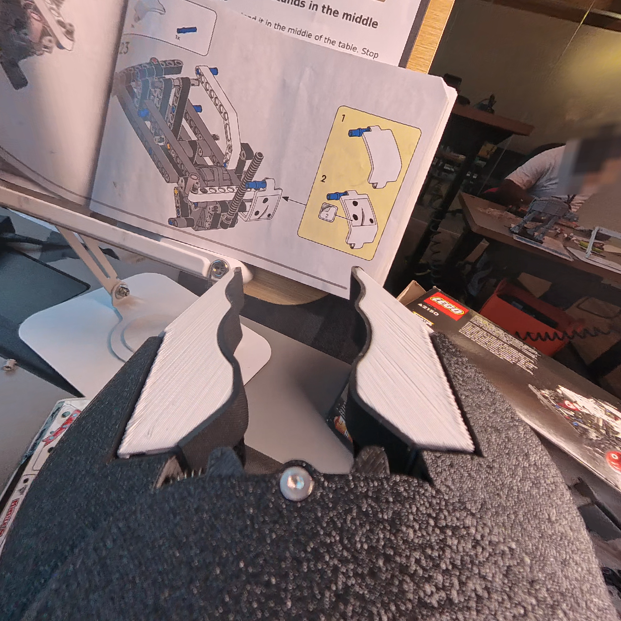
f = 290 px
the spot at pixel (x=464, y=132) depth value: 46 inches
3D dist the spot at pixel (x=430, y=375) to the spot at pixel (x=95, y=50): 9 inches
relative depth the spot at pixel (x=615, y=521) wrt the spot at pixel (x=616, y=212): -42 inches
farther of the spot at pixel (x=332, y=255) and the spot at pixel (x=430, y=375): the spot at pixel (x=332, y=255)
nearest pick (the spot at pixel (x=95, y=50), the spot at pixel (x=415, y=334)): the spot at pixel (x=415, y=334)
